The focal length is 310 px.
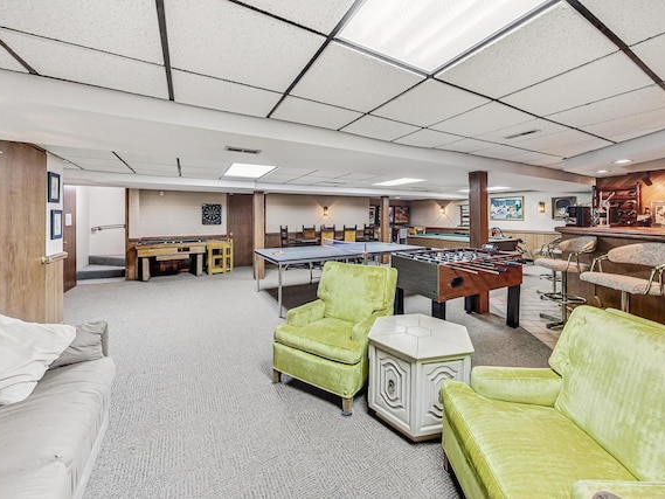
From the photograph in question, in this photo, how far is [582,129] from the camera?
3155 mm

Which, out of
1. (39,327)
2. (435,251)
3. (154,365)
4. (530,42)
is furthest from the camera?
(435,251)

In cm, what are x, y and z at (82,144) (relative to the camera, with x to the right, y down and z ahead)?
(-243, -103, 313)

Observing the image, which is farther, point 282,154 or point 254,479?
point 282,154

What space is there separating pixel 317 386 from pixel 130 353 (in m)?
2.27

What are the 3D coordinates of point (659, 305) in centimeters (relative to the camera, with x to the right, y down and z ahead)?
(350, 60, 319)

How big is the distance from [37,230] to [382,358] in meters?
4.13

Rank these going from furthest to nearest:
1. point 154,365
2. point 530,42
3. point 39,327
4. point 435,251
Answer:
1. point 435,251
2. point 154,365
3. point 39,327
4. point 530,42

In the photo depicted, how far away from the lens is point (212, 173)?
6057mm

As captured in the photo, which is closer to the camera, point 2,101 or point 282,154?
point 2,101

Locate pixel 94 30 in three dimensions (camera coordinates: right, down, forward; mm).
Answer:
(-1183, -1089, 1596)

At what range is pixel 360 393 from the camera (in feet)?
8.22

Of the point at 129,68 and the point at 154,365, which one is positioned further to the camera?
the point at 154,365

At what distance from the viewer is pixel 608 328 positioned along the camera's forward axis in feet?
4.77

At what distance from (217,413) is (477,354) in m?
2.52

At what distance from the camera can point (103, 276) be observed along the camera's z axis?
307 inches

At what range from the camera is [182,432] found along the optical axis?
2112 millimetres

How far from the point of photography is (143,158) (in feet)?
14.9

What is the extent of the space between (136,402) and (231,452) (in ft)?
3.50

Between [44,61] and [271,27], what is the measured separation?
1461 mm

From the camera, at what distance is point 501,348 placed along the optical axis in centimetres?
335

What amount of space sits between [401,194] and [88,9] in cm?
933

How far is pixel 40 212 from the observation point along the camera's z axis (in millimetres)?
3720
